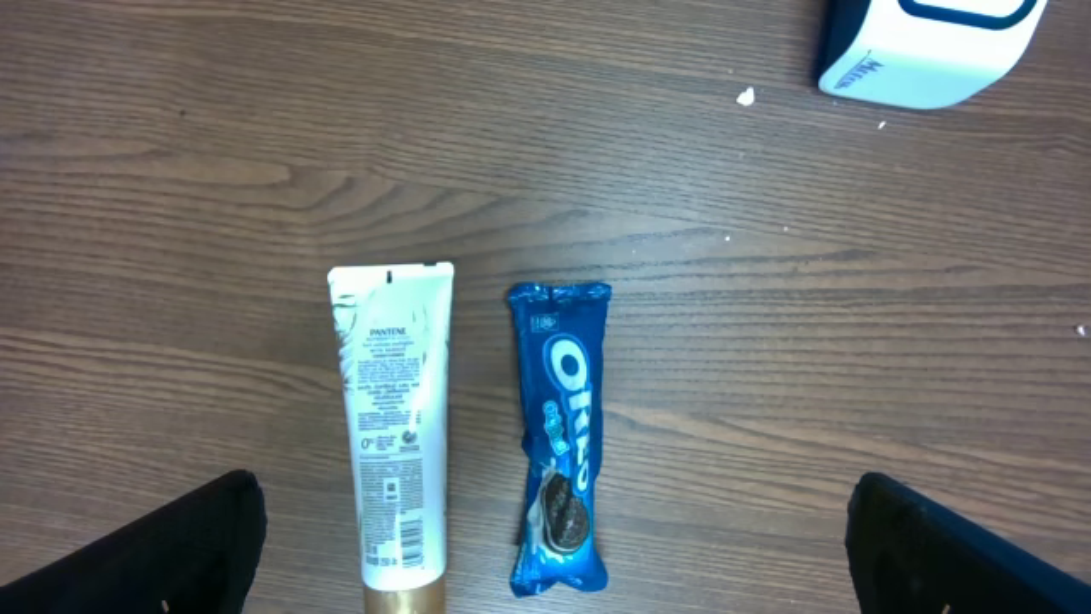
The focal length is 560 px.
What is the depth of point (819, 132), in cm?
35.1
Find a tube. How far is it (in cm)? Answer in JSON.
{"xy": [392, 299], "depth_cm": 33.8}
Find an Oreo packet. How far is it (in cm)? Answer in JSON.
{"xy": [558, 314], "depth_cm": 32.8}
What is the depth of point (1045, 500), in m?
0.37
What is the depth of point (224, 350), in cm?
35.0
